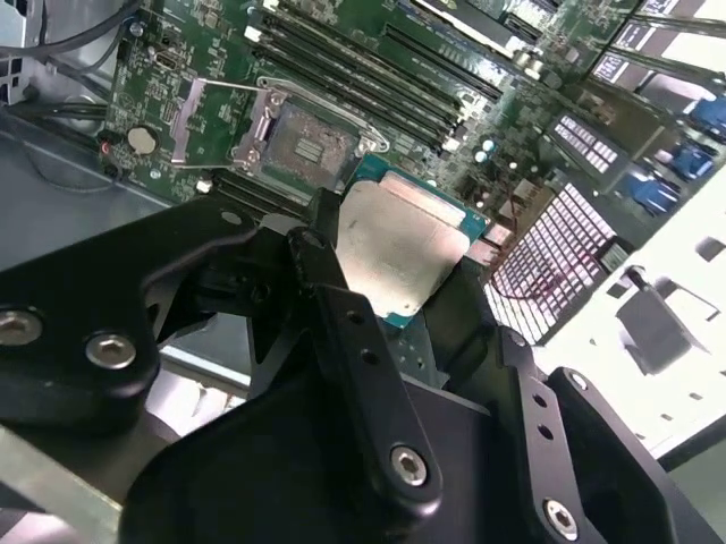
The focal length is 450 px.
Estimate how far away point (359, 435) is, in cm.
6.4
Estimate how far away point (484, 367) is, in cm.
11.4
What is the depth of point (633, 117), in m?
0.230
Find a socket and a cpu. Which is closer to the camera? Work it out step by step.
Socket: at (309, 141), depth ~ 32.9 cm
Cpu: at (397, 243), depth ~ 14.6 cm
Depths: 14.6 < 32.9
Answer: cpu
